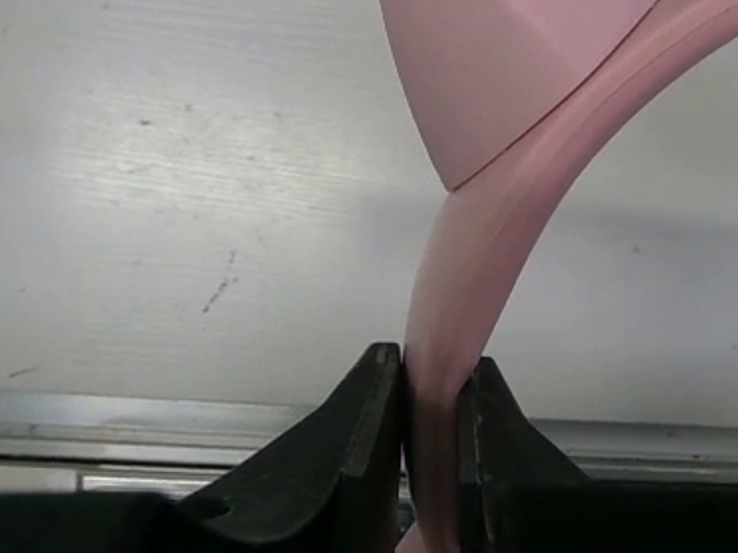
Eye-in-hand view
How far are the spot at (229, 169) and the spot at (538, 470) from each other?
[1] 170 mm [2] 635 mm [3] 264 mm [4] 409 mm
[4]

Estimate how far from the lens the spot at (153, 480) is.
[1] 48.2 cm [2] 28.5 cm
[1]

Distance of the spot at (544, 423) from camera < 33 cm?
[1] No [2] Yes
[1]

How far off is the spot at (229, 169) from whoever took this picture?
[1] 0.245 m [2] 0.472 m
[2]

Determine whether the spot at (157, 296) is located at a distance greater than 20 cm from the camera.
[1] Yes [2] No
[1]

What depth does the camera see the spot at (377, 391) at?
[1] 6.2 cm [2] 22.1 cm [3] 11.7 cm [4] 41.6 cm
[3]

